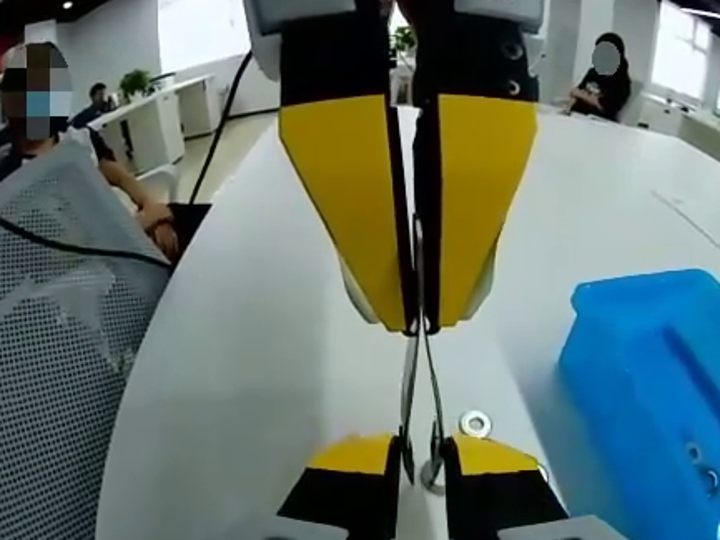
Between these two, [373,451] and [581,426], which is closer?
[373,451]

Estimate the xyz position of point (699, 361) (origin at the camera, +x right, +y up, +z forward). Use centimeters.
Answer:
(21.4, -6.0, 14.2)

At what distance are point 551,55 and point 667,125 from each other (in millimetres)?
2030

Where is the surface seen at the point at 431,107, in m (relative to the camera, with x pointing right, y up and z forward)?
(0.012, 0.031, 0.061)

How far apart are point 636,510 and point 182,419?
0.228m

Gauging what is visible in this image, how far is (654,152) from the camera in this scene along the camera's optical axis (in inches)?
20.81

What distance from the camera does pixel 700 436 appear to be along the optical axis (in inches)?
4.21

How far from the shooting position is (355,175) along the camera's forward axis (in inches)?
2.44

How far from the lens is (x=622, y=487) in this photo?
0.334 feet

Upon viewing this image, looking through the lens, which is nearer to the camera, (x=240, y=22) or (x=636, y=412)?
(x=636, y=412)

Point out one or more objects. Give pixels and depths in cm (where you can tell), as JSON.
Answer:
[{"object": "thin silver metal tweezers", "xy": [411, 371]}, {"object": "blue rectangular plastic container", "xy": [690, 404], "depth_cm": 12.5}, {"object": "white bench", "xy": [223, 371], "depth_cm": 19.0}]

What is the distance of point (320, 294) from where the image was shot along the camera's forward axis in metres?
0.237

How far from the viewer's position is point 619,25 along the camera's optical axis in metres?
2.451

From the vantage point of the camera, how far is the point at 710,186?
39.5cm

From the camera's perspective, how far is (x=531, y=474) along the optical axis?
0.070m

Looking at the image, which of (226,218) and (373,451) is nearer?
(373,451)

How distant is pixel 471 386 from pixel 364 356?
0.198 ft

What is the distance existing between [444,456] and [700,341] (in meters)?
0.199
